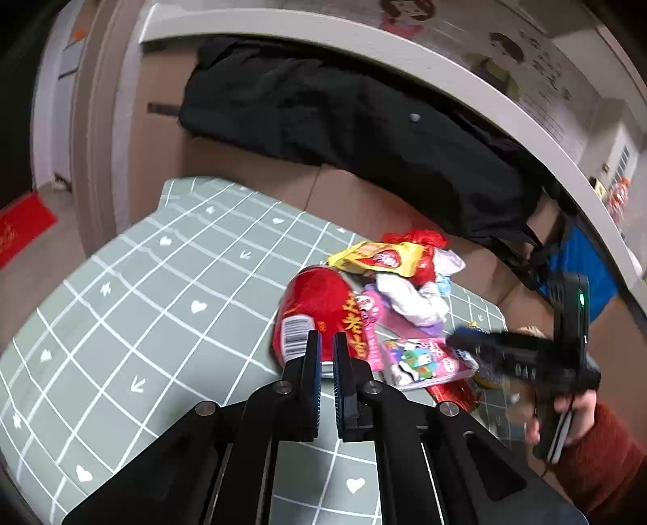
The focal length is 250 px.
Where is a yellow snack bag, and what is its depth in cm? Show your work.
Location: (364, 257)
Endpoints: (333, 254), (418, 260)
Apparent span = √((418 - 333)² + (260 - 254)²) = 85 px
True span ≈ 11.3 cm
Distance = focal length × true span / apparent span = 250 × 11.3 / 85 = 33.2 cm
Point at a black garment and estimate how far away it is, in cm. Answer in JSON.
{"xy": [288, 101], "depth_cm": 30.6}
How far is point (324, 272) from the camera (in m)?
0.23
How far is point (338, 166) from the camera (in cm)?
37.5
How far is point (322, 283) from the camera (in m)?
0.22
